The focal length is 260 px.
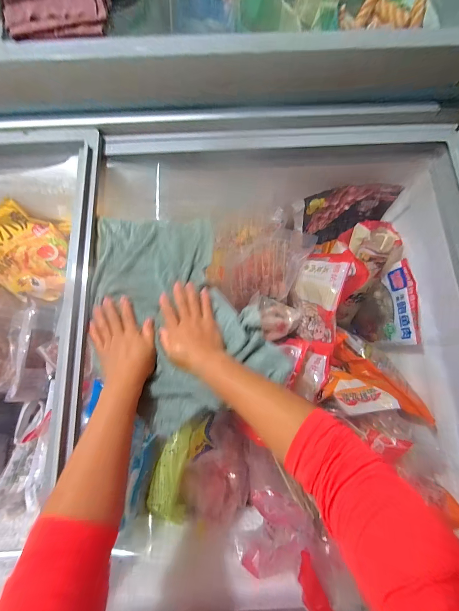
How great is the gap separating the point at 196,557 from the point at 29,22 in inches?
39.38

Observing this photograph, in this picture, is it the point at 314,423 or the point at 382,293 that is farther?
the point at 382,293

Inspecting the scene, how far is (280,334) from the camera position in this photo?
687 mm

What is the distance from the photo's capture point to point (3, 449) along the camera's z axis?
72.6 cm

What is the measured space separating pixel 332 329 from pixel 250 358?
22.7cm

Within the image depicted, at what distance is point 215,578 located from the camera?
1.461 feet

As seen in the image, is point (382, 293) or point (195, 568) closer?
point (195, 568)

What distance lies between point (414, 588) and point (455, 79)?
771 millimetres

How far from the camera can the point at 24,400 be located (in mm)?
672

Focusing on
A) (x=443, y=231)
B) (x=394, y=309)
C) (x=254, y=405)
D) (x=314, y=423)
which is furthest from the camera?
(x=394, y=309)

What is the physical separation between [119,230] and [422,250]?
27.49 inches

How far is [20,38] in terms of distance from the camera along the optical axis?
0.463 meters

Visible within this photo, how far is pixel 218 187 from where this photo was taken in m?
0.678

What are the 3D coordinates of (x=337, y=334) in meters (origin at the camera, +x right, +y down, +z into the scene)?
(0.237, 0.064, 0.570)

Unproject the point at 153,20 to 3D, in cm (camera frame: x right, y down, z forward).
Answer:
(-18.9, -70.7, 64.6)

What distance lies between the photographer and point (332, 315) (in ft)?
1.807

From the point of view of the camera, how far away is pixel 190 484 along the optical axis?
1.827 ft

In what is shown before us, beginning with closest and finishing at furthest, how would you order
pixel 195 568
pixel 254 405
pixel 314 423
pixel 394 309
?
pixel 314 423 < pixel 254 405 < pixel 195 568 < pixel 394 309

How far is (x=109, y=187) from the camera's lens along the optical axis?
0.561m

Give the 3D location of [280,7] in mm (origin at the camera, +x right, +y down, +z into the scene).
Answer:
(122, -718, 627)

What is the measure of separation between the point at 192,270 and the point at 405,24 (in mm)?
699

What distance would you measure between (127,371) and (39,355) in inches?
16.94
